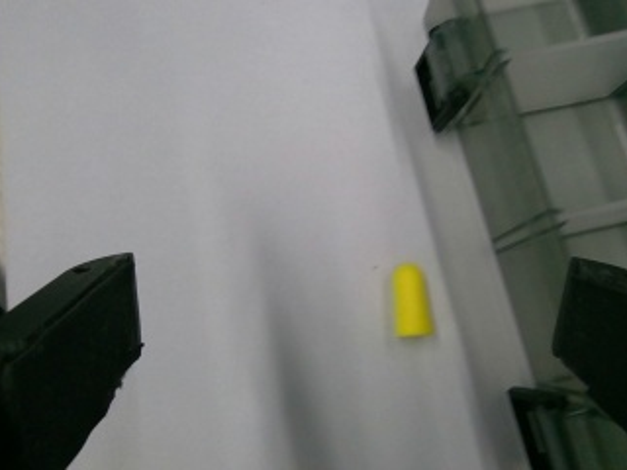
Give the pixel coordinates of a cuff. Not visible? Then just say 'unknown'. unknown
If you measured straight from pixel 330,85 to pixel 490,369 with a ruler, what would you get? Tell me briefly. The real-world distance between pixel 330,85 and pixel 490,369 is approximately 11.9 cm.
